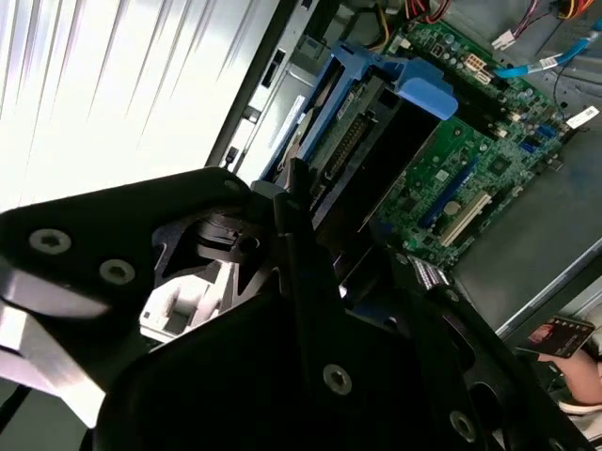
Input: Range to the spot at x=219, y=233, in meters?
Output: 0.107 m.
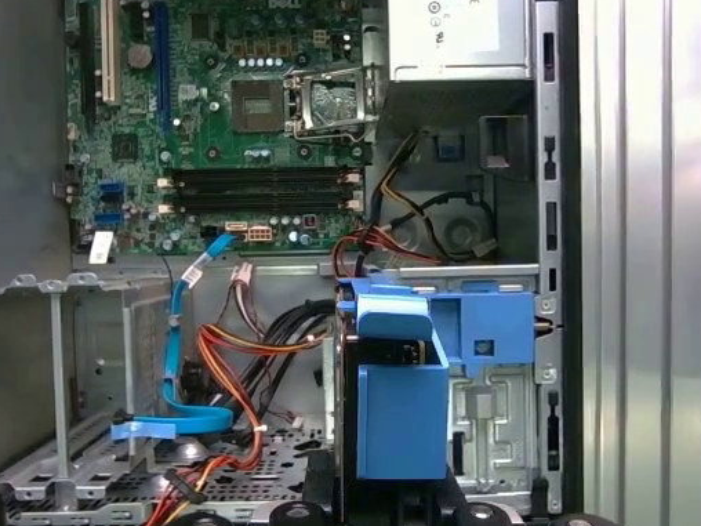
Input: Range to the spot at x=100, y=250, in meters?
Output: 0.387 m.
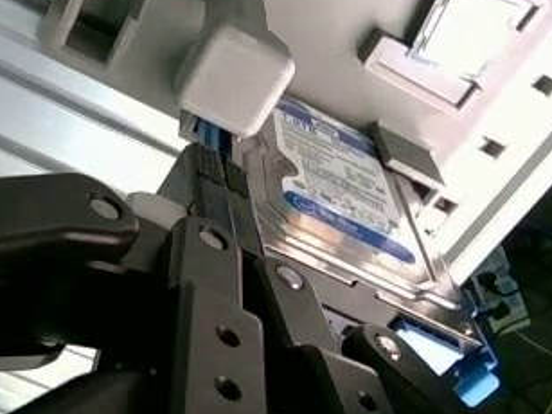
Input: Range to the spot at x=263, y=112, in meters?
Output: 0.221 m.
